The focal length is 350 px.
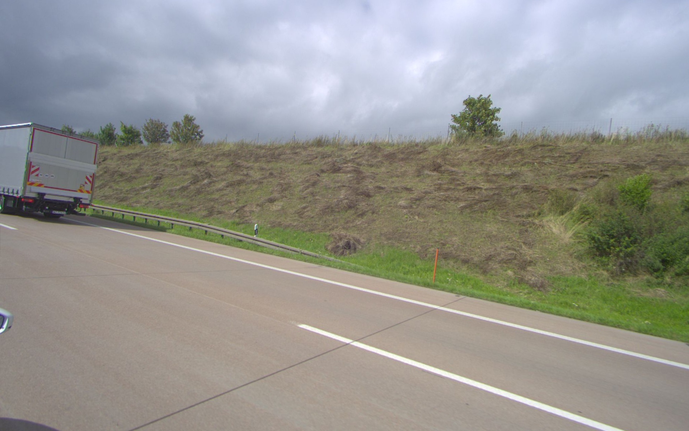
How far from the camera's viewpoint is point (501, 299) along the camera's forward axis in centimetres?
1010

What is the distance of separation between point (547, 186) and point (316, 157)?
18.2 m

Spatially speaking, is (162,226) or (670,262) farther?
(162,226)

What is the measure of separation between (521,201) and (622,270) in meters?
6.24

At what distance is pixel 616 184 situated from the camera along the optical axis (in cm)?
1522

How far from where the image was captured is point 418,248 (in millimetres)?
16701

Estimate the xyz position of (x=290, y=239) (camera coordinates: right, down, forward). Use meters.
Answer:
(-3.06, 0.77, 19.46)

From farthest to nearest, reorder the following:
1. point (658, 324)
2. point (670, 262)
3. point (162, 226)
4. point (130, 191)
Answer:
point (130, 191), point (162, 226), point (670, 262), point (658, 324)

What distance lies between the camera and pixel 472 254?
15490mm

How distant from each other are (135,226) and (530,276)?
20135mm

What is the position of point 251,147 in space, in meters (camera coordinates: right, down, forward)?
(-10.25, -8.17, 38.47)

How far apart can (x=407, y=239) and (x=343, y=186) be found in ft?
27.2

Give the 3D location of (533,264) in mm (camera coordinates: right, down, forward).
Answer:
(7528, 1519, 14211)

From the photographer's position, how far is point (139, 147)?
50.2m

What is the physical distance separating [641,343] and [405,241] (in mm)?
10880

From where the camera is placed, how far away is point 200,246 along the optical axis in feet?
46.3

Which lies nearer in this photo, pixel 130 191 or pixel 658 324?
pixel 658 324

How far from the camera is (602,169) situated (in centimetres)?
1907

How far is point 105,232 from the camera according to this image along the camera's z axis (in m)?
14.4

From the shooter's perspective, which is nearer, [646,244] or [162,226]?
[646,244]

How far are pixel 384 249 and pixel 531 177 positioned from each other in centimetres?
1008

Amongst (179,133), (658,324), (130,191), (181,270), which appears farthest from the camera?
(179,133)

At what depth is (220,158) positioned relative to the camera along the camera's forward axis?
3701 centimetres
